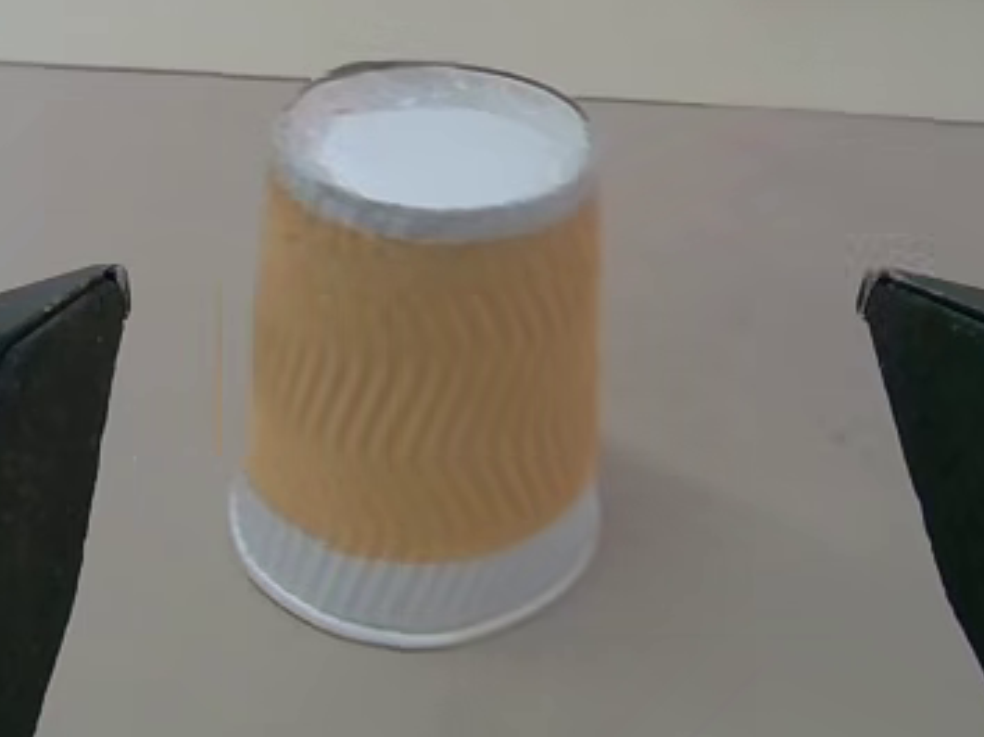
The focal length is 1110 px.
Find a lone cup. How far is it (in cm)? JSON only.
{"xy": [426, 360], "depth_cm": 16.8}
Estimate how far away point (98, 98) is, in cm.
37.2
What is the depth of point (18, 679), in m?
0.075
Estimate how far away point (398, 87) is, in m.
0.182
